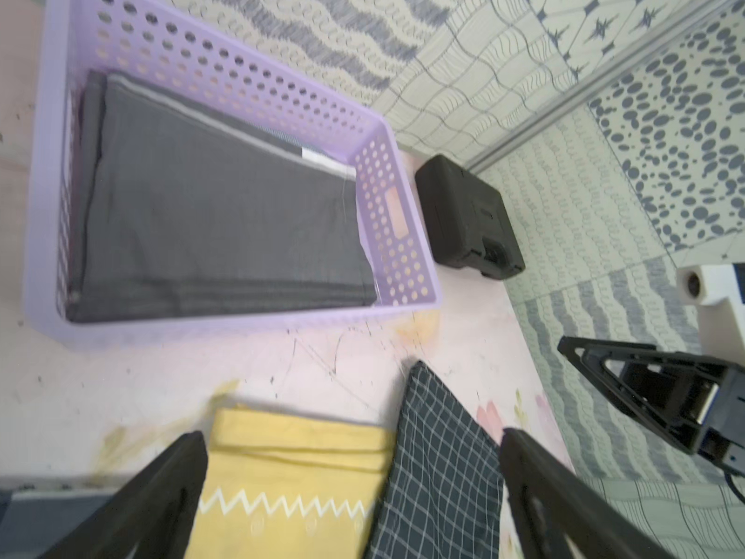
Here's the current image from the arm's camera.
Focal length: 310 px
### What left-right shift would put the TCP in line with the grey plaid cloth seen at (440, 507)? A rough figure will do. Reply in plain English.
Seen from the wrist camera, the grey plaid cloth seen at (440, 507) is offset from the fingertips by 9 cm right.

### What's the remaining forward stroke to the basket seen at (139, 37)? A rough figure will do. Reply in plain English.
Ignoring sideways offset, the basket seen at (139, 37) is ahead of the fingertips along the gripper's pointing direction by 26 cm.

### Would you say the basket seen at (139, 37) is left or right of the gripper? Reply in plain English.
The basket seen at (139, 37) lies to the gripper's left.

### Align with the yellow cloth seen at (294, 472): left or right? Reply in plain English.
The yellow cloth seen at (294, 472) lies to the gripper's left.

